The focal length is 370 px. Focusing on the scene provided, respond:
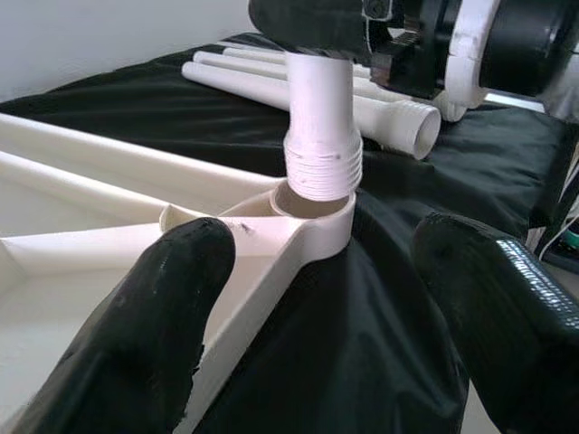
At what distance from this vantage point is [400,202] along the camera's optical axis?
11.15 inches

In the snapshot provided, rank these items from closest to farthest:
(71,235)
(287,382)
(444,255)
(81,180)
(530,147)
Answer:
(444,255), (287,382), (71,235), (81,180), (530,147)

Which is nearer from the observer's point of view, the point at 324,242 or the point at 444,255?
the point at 444,255

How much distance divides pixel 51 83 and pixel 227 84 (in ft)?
0.918

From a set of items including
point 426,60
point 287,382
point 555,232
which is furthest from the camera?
point 555,232

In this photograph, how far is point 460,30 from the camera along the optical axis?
0.122 meters

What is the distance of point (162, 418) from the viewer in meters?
0.063

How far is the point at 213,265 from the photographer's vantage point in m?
0.087

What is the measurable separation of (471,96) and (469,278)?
0.088m

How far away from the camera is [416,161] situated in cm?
31.3

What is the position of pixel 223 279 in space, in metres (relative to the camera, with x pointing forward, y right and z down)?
(0.094, -0.018, 0.017)

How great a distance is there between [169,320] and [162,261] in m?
0.012

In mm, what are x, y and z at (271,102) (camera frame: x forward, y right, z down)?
(413, -23, -127)

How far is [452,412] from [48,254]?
23.3cm

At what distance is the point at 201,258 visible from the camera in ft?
0.262

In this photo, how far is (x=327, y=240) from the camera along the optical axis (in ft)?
0.745

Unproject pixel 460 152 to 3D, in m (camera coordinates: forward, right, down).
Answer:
(0.343, 0.159, -0.059)

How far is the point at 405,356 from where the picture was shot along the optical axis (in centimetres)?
18.2

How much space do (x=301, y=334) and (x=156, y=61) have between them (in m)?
0.554

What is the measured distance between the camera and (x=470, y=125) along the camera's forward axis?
0.390m

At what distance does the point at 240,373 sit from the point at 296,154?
11.6cm

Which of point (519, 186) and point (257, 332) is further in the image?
point (519, 186)
